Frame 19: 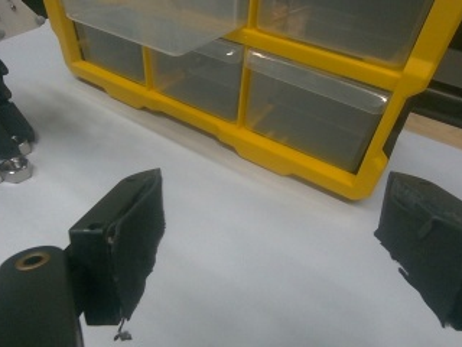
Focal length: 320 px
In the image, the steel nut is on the left.
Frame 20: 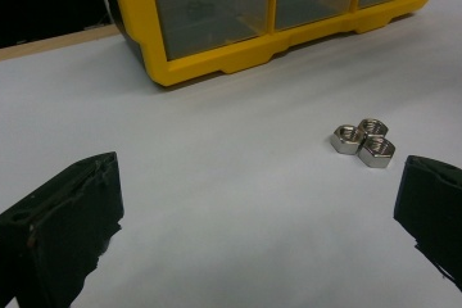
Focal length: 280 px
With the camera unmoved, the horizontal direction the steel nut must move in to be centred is left.
